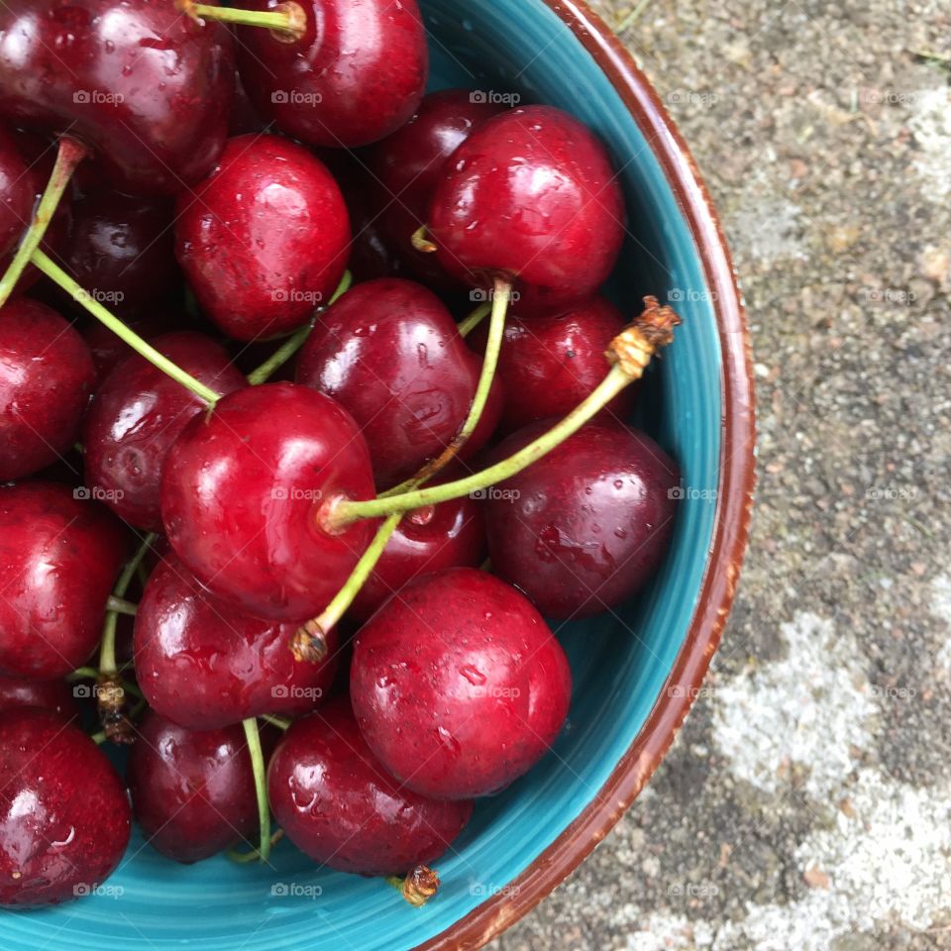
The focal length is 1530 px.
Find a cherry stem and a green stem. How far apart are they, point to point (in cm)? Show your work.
Cherry stem: pixel (374, 552), depth ≈ 16.1 cm
Green stem: pixel (487, 475), depth ≈ 16.0 cm
Offset in the image plane ≈ 1.4 cm
Depth offset = 16.1 - 16.0 = 0.1 cm
Distance = √(offset in the image plane² + depth offset²) = √(1.4² + 0.1²) = 1.4 cm
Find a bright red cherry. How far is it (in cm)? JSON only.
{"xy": [266, 498], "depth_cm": 15.6}
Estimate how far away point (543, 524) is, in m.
0.178
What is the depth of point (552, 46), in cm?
17.8
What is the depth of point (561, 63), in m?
0.178
